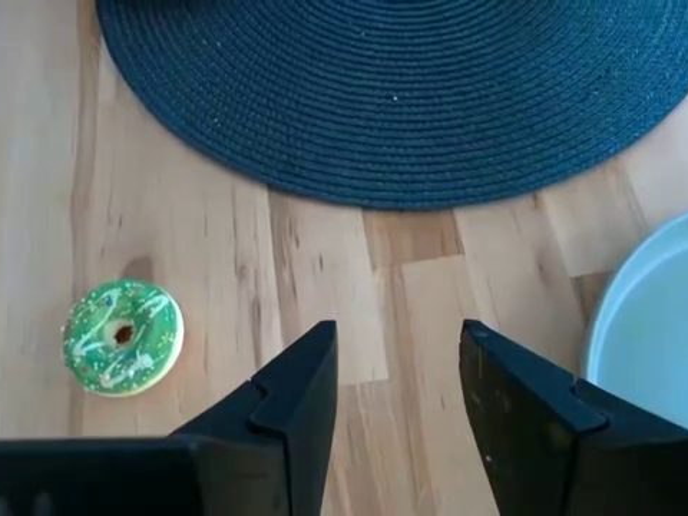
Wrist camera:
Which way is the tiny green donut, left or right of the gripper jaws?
left
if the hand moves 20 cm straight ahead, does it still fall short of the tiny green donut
Nope.
